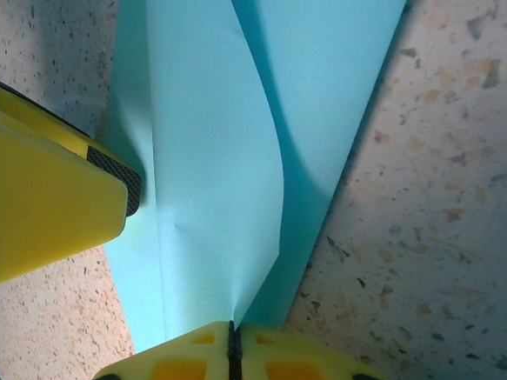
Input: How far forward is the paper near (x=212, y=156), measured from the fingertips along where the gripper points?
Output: 2.2 cm
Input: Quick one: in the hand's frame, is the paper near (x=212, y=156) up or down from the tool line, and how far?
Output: up by 4.4 cm
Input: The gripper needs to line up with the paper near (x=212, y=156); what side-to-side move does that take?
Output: left by 0.6 cm
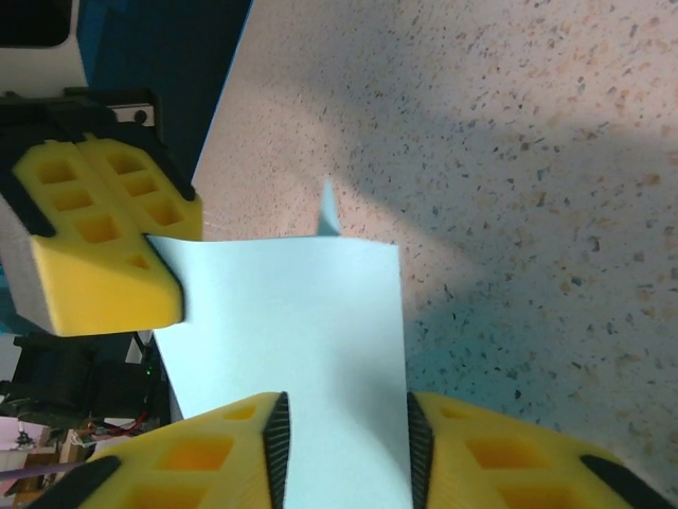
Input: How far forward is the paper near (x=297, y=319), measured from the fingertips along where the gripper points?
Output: 1.0 cm
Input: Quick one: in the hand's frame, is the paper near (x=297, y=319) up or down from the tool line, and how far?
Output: up by 1.8 cm
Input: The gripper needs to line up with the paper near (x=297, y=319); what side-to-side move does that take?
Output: left by 1.1 cm
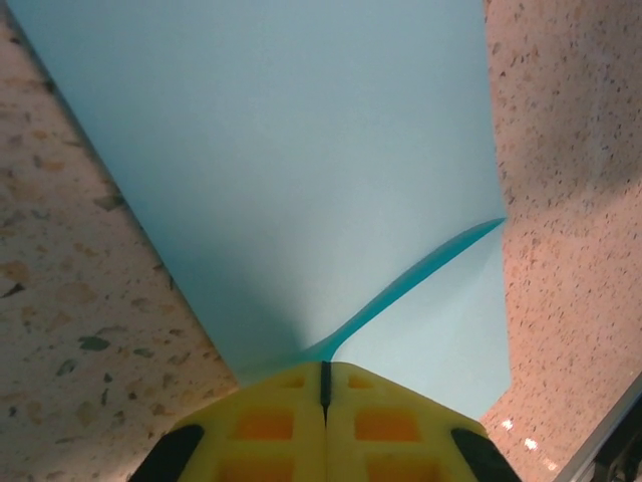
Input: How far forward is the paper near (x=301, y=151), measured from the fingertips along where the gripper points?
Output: 1.6 cm
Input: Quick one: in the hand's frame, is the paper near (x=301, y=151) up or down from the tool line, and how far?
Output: up by 5.2 cm
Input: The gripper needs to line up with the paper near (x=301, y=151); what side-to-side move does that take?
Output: left by 0.6 cm
